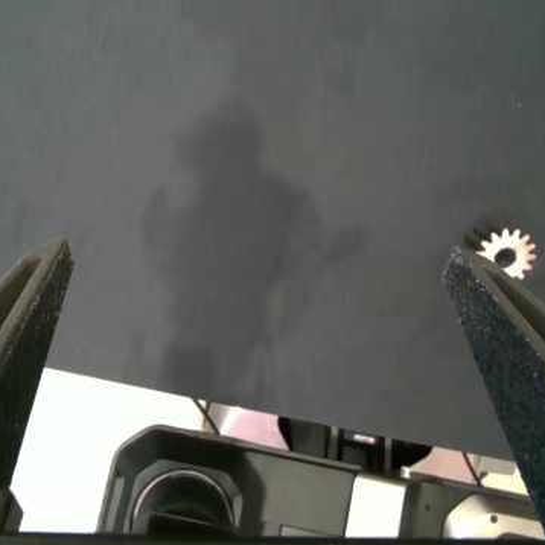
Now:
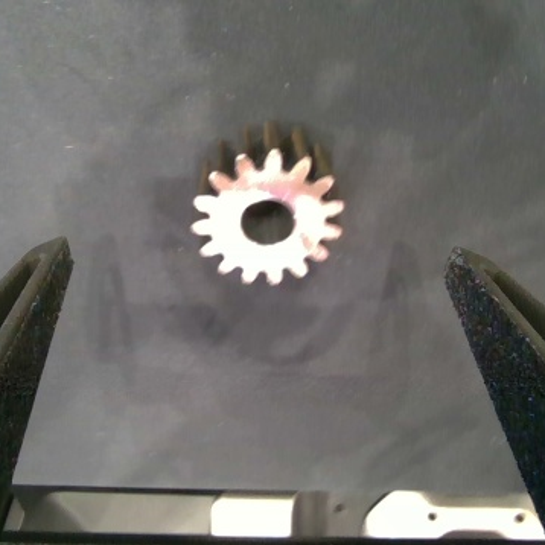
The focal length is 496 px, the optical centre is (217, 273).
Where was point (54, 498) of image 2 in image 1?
[247, 452]
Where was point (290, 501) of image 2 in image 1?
[403, 488]
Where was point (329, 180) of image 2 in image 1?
[534, 245]
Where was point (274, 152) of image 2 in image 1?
[517, 230]
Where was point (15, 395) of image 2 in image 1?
on the gripper
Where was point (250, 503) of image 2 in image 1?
[377, 484]
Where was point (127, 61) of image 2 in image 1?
[457, 187]
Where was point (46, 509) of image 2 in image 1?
[240, 459]
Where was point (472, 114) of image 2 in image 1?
out of view
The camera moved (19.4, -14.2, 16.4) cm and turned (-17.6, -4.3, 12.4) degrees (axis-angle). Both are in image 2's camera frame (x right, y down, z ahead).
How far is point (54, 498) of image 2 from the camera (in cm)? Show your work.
In image 1: (247, 452)
Lens distortion: small
Corrected for the turn = (247, 452) rotated by (17.6, 4.3, -12.4) degrees = (302, 281)
Parallax in x = 302 - 54 = 248 px
Pixels from centre = 302 - 217 = 85 px
Depth = (focal length * move right - pixels from centre * move ahead) / parallax = (496 * 19.4 - 85 * 16.4) / 248 = (9622.4 - 1394) / 248 = 8228.4 / 248 = 33.2 cm
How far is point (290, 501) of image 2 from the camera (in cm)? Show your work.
In image 1: (403, 488)
Lens distortion: small
Corrected for the turn = (403, 488) rotated by (17.6, 4.3, -12.4) degrees = (457, 283)
Parallax in y = 283 - 501 = -218 px
Pixels from centre = 283 - 273 = 10 px
Depth = (focal length * move down - pixels from centre * move ahead) / parallax = (496 * (-14.2) - 10 * 16.4) / (-218) = (-7043.2 - 164) / (-218) = -7207.2 / (-218) = 33.1 cm
